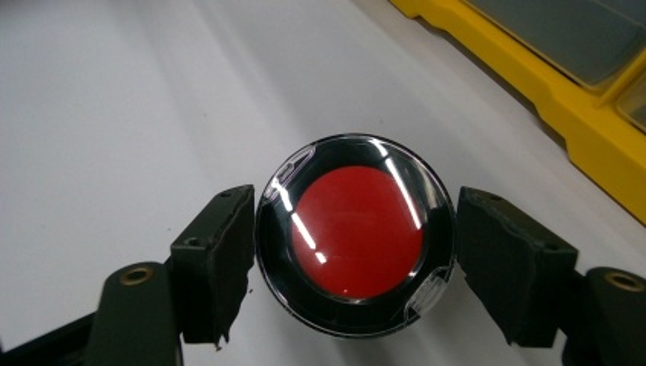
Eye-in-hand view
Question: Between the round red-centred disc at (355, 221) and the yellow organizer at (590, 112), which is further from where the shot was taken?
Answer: yellow organizer

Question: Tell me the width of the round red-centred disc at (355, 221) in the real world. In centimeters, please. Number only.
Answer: 3.3

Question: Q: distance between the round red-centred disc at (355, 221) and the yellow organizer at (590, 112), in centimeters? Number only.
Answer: 14.6

